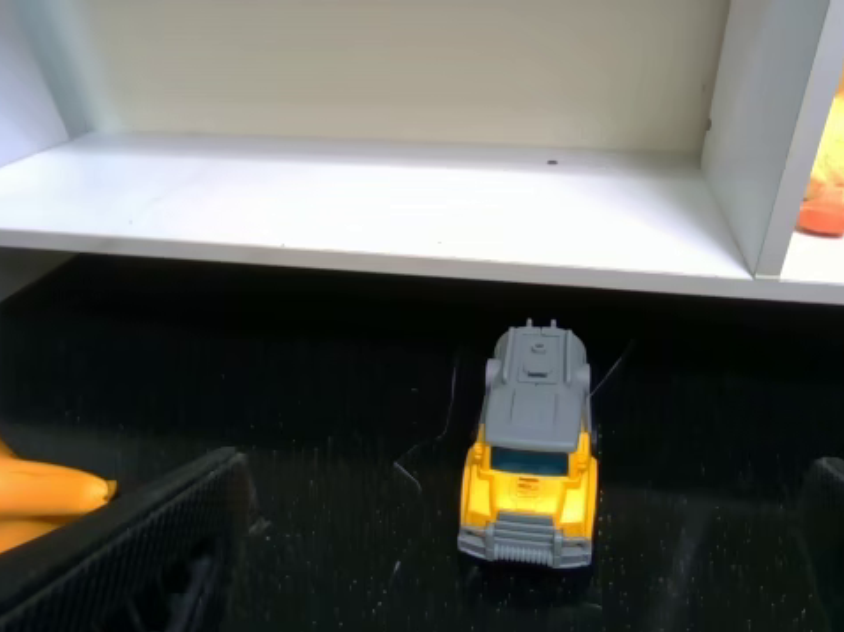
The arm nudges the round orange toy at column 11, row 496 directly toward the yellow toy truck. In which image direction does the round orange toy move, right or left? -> Right.
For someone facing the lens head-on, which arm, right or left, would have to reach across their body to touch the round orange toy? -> Left.
